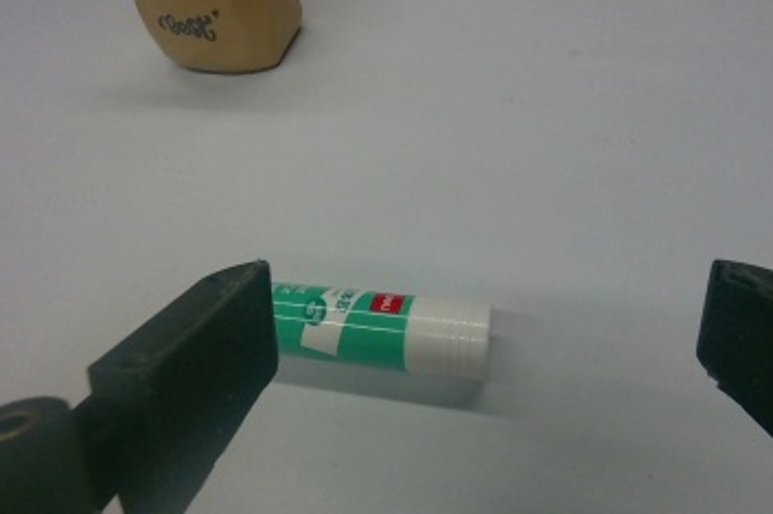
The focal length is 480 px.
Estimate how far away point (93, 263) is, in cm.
20.8
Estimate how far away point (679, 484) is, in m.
0.139
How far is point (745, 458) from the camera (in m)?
0.141
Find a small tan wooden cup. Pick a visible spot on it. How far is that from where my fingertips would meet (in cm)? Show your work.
Where the fingertips would meet: at (479, 278), depth ≈ 11.2 cm
Small tan wooden cup: at (217, 27), depth ≈ 24.6 cm
Forward = object depth − fingertip depth = 24.6 − 11.2 = 13.4 cm
Right of the fingertips ≈ -12.5 cm
Down from the fingertips ≈ -12.3 cm
Straight-line distance = √(forward² + right² + down²) = √(13.4² + (-12.5)² + (-12.3)²) = 22.1 cm
